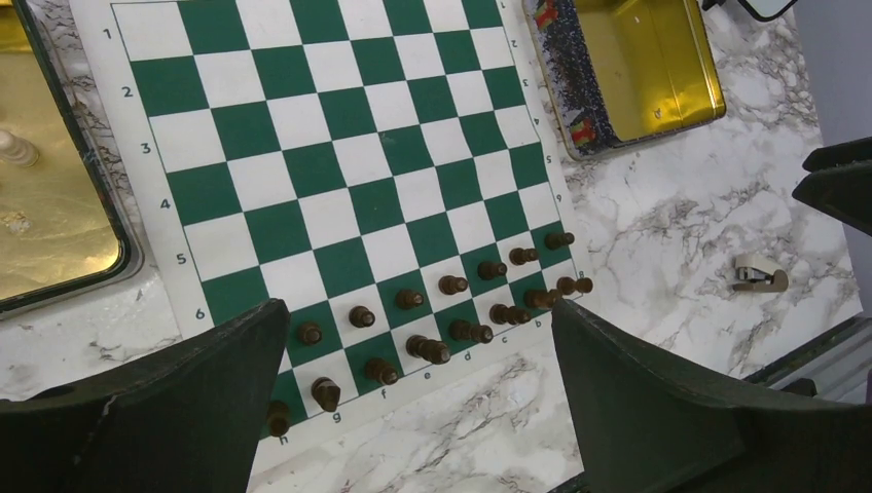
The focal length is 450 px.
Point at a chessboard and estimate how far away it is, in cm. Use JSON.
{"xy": [337, 144], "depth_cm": 33.1}
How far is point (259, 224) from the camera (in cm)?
30.4
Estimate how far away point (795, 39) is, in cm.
61.6
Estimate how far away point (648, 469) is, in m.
0.083
